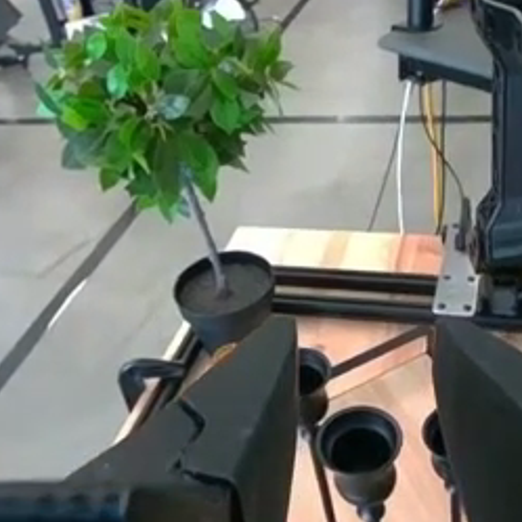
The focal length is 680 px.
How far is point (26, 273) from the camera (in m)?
2.56
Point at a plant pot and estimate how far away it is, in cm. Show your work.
Position in the image: (223, 317)
Edge pixels: (183, 318), (271, 273)
Size in pixels = sqrt((271 - 183)^2 + (318 - 273)^2) = 99 px
Actual size: about 11.8 cm
Depth = focal length * actual size / size in pixels = 680 * 11.8 / 99 = 81.1 cm
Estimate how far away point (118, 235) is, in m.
2.70
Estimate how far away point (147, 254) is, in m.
2.57
